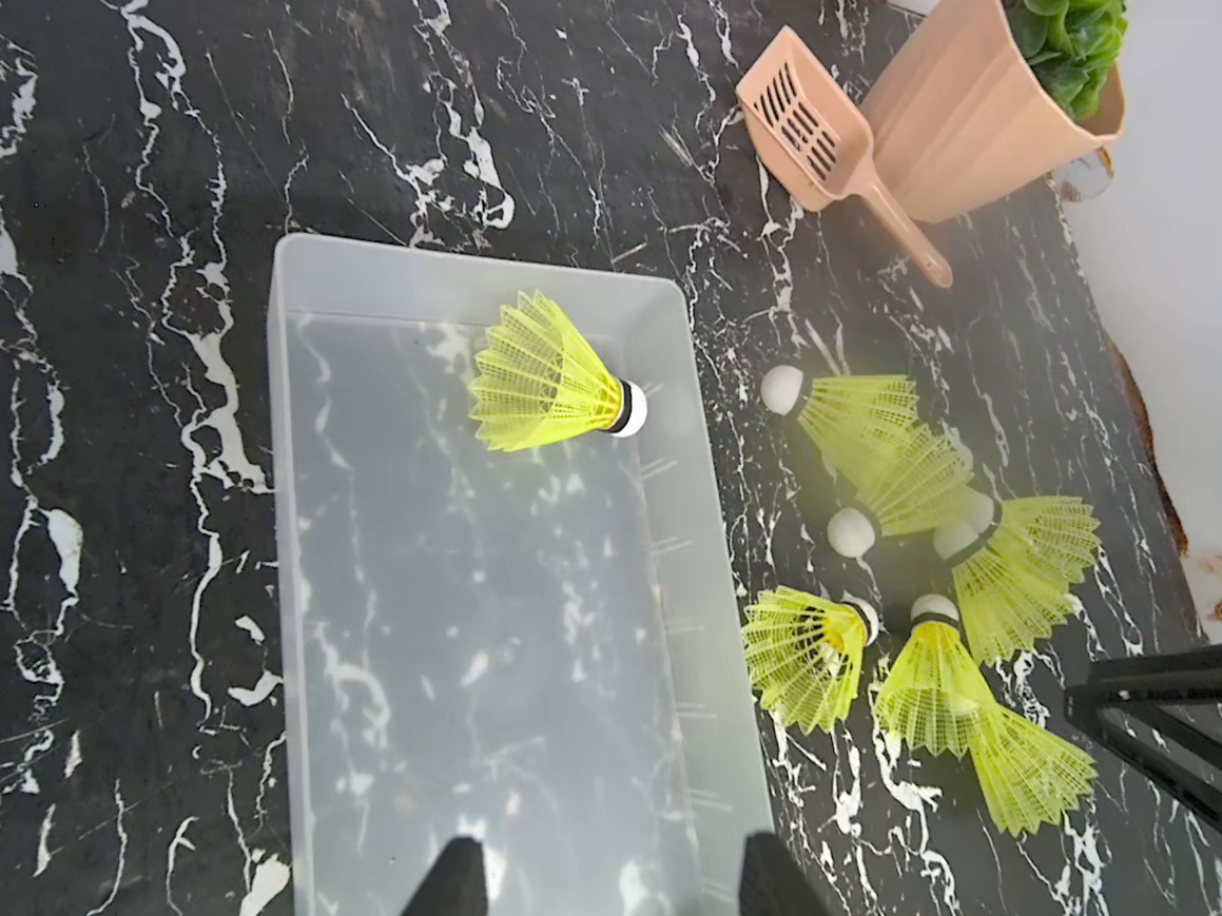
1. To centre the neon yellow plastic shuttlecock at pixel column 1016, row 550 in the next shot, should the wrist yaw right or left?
Right.
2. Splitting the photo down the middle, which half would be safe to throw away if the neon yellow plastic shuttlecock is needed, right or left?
Left.
